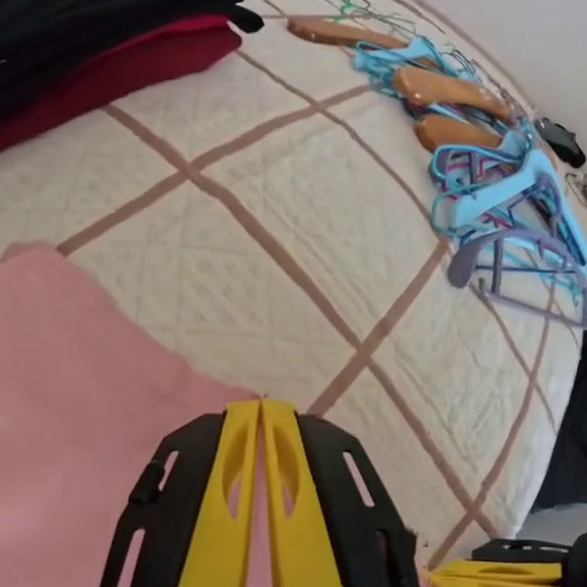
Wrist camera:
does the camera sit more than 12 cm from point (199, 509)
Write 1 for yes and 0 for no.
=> 0
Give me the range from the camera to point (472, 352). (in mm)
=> 280 mm.
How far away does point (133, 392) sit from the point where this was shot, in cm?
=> 15.6 cm.
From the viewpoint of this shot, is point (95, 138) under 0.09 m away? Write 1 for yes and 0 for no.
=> 0
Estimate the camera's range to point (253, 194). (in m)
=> 0.242 m.
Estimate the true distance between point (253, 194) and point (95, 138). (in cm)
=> 12.8 cm.
